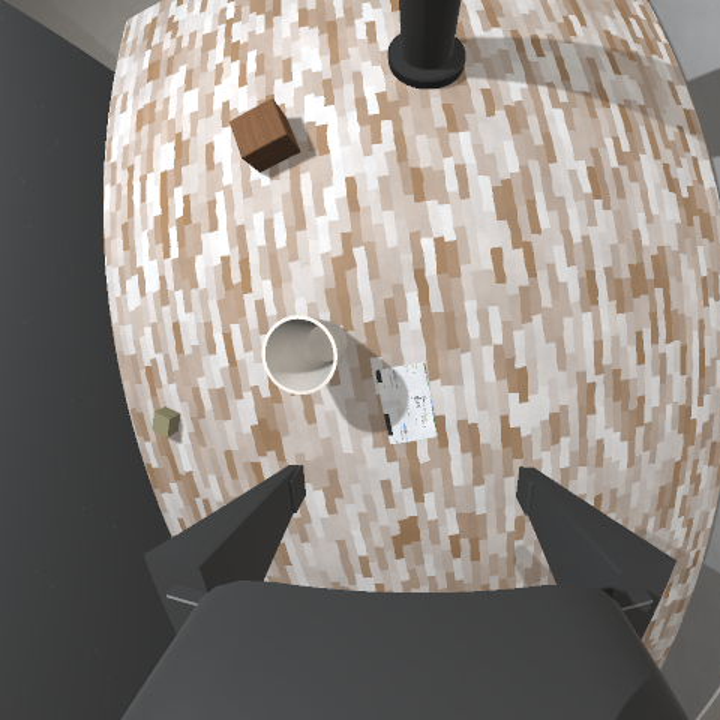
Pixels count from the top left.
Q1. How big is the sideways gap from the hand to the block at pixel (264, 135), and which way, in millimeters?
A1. 149 millimeters left

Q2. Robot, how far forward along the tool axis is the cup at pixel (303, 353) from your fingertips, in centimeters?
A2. 21.8 centimeters

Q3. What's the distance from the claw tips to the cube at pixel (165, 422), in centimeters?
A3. 37.3 centimeters

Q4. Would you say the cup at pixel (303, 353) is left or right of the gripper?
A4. left

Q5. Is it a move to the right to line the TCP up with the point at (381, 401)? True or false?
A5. false

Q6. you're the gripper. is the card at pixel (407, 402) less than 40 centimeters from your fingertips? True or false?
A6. true

